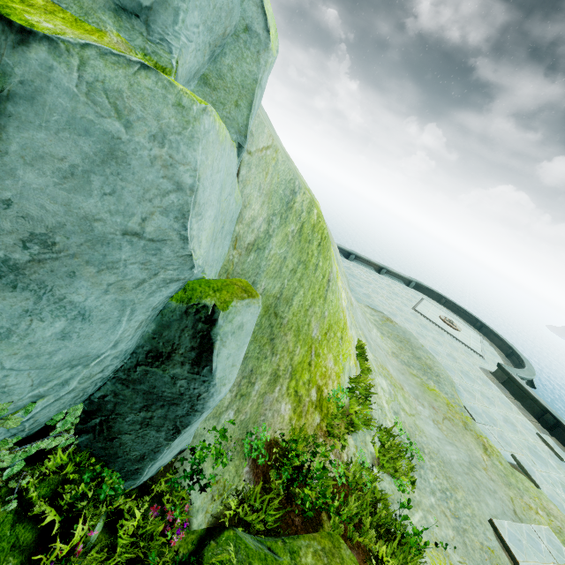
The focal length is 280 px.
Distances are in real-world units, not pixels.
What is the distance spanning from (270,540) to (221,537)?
2.25 feet

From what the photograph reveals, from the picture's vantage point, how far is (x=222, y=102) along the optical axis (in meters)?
3.09

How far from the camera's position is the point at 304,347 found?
18.0ft

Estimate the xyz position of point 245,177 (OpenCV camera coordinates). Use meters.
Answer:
(-0.57, -1.62, 4.38)

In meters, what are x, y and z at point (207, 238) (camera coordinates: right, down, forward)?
(-0.79, -0.46, 2.97)

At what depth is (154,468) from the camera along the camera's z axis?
3.74 meters

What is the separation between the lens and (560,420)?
14.5 m

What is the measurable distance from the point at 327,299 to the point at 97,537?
478 cm

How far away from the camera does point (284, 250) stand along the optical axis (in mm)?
5016

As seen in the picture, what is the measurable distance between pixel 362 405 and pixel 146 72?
702 cm

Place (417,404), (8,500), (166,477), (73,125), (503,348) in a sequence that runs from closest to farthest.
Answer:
(73,125) → (8,500) → (166,477) → (417,404) → (503,348)

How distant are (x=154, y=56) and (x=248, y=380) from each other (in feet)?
14.4

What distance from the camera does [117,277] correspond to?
7.52 feet

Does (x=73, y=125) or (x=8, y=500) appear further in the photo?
(x=8, y=500)

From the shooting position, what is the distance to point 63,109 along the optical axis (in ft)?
5.15

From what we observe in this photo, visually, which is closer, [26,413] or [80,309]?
[80,309]

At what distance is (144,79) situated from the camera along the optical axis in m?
1.74

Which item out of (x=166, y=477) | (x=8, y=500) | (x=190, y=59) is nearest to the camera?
(x=190, y=59)

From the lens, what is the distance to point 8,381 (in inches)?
90.1

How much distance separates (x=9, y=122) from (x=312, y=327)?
4903 millimetres

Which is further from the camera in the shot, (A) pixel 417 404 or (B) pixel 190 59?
(A) pixel 417 404

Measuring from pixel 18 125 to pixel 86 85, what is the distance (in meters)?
0.43

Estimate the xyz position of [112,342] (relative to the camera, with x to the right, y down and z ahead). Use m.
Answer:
(-1.61, 0.57, 2.68)
